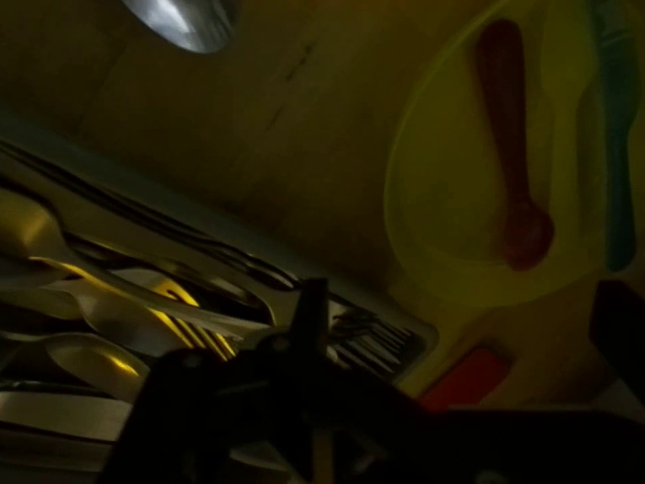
Q: How far away from the viewer does point (x=69, y=267) sit? A rough figure will do.
A: 189 millimeters
Q: How far away from the viewer does point (x=163, y=187) sit? A rough figure will do.
A: 179 millimeters
Q: How far away from the viewer does point (x=504, y=394) sit? A rough figure will do.
A: 395 millimeters
Q: How far away from the viewer does point (x=79, y=446) sit? A rough figure will do.
A: 266 millimeters
Q: How far away from the viewer does point (x=506, y=261) sit? A rough figure will do.
A: 296 millimeters
Q: How far away from the viewer does point (x=561, y=346) sit? A rough figure will do.
A: 373 millimeters
Q: please estimate depth for point (x=573, y=82)
A rough figure will do.
A: 230 millimeters
